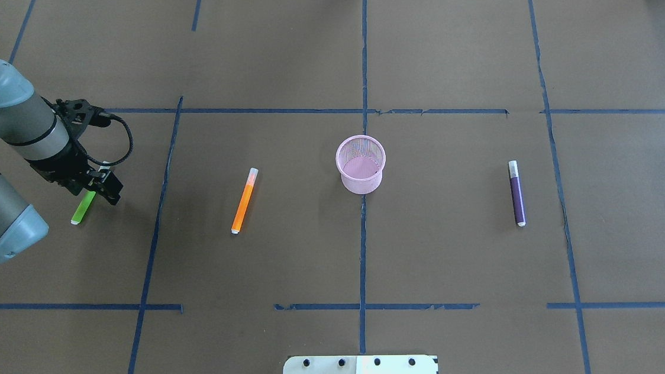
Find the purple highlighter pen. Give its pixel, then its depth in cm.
(517, 199), 82.4 cm
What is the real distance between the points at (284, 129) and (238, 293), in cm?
34.0
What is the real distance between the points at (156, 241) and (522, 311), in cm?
70.1
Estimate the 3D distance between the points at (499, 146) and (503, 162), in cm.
3.6
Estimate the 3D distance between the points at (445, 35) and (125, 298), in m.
0.857
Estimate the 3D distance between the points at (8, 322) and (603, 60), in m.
1.302
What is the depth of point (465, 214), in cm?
82.1
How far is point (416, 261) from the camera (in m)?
0.784
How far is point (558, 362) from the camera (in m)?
0.729
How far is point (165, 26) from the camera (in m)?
0.974
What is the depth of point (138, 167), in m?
0.851
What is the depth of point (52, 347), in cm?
72.8
